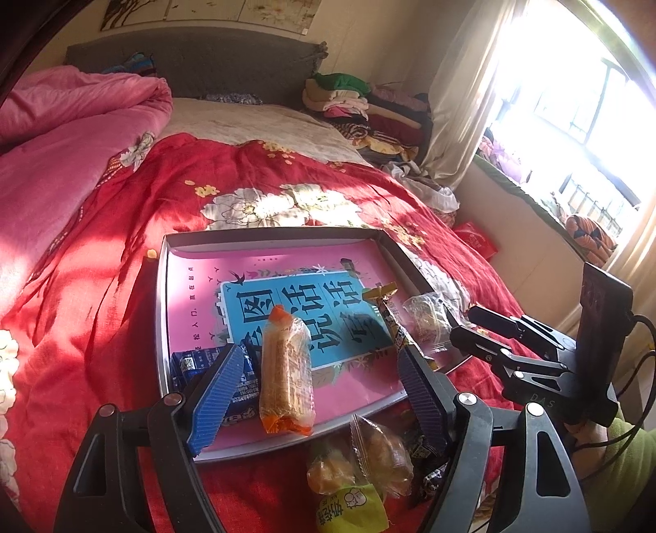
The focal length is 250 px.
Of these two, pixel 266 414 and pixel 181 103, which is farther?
pixel 181 103

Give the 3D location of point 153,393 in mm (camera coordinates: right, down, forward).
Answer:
(-132, 88, 151)

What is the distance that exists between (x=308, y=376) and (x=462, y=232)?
1629mm

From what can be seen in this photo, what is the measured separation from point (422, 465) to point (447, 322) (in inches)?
6.09

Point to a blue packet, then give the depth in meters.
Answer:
(193, 363), 0.163 meters

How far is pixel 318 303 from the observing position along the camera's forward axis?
0.272 meters

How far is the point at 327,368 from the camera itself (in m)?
0.221

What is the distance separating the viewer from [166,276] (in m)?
0.226

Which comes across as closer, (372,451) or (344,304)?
(372,451)

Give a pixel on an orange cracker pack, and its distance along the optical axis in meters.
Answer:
(285, 371), 0.170 meters

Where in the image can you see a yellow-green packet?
(353,513)

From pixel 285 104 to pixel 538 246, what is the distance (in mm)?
2067

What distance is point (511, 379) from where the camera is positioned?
126 mm

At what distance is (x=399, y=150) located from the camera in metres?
1.606

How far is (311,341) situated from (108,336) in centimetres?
19.7

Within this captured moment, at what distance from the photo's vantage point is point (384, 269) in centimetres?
34.7

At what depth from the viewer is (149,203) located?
11.41 inches

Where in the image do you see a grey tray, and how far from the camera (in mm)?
[271,236], 305 mm

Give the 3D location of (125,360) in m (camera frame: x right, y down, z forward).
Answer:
(-0.165, 0.066, 0.157)

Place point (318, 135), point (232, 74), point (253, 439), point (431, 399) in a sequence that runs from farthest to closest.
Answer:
point (232, 74) > point (318, 135) > point (253, 439) > point (431, 399)

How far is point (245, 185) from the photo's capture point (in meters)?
0.422
